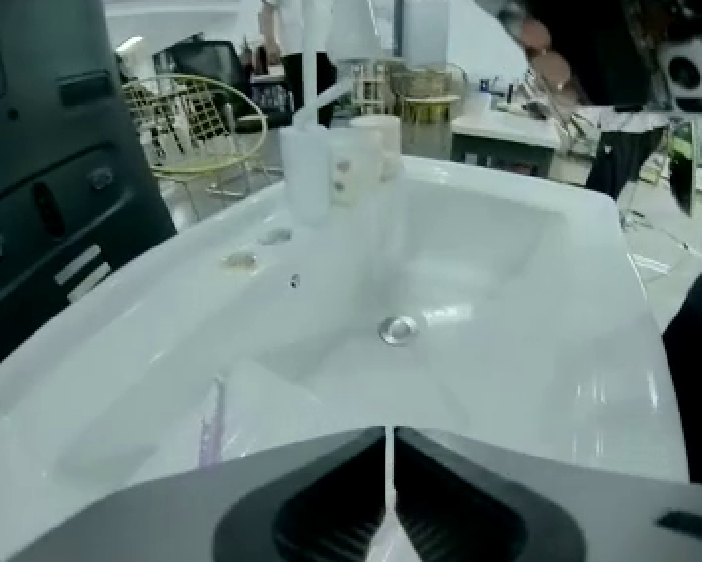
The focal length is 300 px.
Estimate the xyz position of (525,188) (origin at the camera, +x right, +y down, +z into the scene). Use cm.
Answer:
(27.8, -15.3, 41.8)

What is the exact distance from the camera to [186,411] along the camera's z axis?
0.234 m

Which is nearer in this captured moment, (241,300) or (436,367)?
(241,300)

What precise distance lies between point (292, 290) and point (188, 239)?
12.9 centimetres

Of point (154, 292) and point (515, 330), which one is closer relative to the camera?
point (154, 292)

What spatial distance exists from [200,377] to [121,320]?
3.68 inches

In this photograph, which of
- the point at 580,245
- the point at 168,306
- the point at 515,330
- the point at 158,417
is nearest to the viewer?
the point at 158,417

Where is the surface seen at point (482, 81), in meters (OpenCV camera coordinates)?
(0.556, -0.896, 1.097)

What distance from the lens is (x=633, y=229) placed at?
1935 millimetres

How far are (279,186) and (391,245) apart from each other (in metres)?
0.214

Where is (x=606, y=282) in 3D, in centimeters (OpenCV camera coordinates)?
(26.4, 0.1, 24.3)

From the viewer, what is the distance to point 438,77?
337.1 cm

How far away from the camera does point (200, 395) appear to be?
24.7 cm

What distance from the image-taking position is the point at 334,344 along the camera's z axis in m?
0.406

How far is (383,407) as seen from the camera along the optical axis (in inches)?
13.02

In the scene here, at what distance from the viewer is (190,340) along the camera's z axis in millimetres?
241

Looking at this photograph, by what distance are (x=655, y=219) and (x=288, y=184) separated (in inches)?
137.63

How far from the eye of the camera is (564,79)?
9.9 cm

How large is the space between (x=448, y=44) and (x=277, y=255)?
5033 millimetres

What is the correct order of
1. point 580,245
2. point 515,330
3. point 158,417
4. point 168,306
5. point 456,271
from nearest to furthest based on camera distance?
point 158,417 < point 168,306 < point 580,245 < point 515,330 < point 456,271

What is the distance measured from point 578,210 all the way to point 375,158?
30.8 centimetres

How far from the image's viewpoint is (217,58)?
1633mm

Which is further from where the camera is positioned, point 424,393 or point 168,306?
point 424,393
